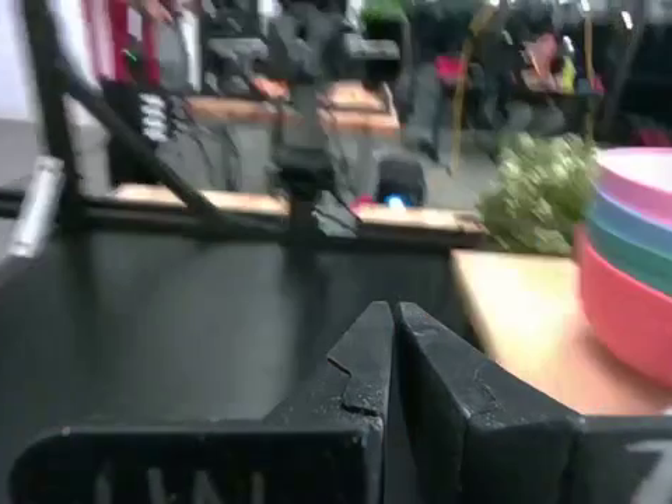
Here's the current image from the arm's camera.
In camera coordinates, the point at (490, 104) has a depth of 185 in.
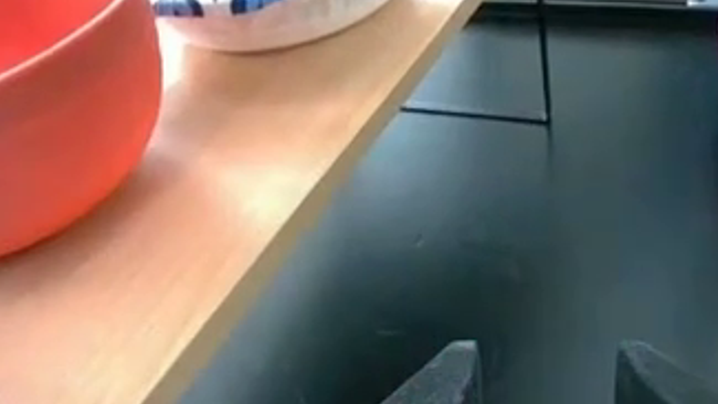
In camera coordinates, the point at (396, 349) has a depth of 15 in.
